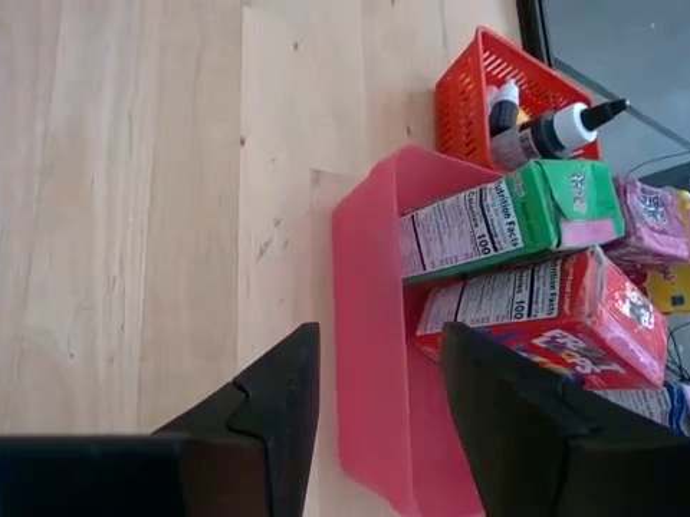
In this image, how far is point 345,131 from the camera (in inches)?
12.22

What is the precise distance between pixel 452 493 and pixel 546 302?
0.12 m

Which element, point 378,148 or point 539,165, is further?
point 378,148

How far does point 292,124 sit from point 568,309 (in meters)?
0.18

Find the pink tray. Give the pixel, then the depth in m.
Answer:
(370,331), 0.238 m

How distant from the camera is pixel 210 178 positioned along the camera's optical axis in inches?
9.73

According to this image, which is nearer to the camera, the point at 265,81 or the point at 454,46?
the point at 265,81

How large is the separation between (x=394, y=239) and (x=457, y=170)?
0.08 meters

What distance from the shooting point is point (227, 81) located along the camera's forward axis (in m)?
0.27

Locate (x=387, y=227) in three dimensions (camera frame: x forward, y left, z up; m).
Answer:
(0.231, -0.021, 0.015)

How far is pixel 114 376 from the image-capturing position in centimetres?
20.1

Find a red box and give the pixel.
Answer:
(546, 310)

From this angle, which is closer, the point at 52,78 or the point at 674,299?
the point at 52,78

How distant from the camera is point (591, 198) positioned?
0.780 feet

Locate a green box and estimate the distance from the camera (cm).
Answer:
(506,223), 22.0 cm

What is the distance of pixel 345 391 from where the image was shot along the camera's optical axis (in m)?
0.26

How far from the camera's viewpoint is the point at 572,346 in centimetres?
23.1

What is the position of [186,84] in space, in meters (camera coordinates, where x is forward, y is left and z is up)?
(0.250, 0.086, 0.094)

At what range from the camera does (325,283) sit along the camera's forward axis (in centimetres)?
27.6

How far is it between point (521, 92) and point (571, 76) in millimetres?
2326
